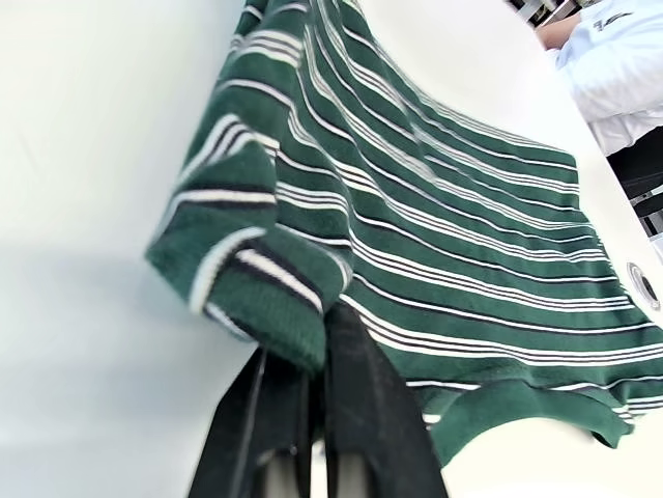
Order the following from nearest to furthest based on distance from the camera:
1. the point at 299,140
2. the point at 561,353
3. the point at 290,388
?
the point at 290,388, the point at 299,140, the point at 561,353

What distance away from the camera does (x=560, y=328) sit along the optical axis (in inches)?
8.29

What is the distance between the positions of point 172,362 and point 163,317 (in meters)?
0.02

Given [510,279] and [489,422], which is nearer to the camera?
[489,422]

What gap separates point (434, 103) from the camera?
0.26 meters

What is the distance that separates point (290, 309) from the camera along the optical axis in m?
0.07

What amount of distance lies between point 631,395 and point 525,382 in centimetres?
11.3

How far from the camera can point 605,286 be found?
0.26 metres

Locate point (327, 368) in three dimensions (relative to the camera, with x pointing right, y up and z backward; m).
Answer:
(0.000, -0.020, -0.062)

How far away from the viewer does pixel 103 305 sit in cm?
10.3

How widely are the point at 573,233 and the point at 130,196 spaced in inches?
13.17

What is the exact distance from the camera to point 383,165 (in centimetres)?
18.7

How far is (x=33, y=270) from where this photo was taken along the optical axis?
0.10 m

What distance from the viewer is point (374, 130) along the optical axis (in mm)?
195

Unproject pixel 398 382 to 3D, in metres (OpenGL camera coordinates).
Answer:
(0.014, -0.023, -0.063)

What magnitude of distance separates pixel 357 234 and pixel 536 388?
0.13 meters

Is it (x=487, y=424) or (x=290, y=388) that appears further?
(x=487, y=424)

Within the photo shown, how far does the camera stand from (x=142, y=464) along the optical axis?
92 mm

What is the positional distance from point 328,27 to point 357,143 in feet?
0.31

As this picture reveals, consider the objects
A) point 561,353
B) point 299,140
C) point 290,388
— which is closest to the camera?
point 290,388

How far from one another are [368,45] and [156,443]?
251 millimetres

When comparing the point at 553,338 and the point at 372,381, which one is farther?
the point at 553,338

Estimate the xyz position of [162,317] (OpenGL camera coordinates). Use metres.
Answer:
(-0.058, -0.017, -0.110)
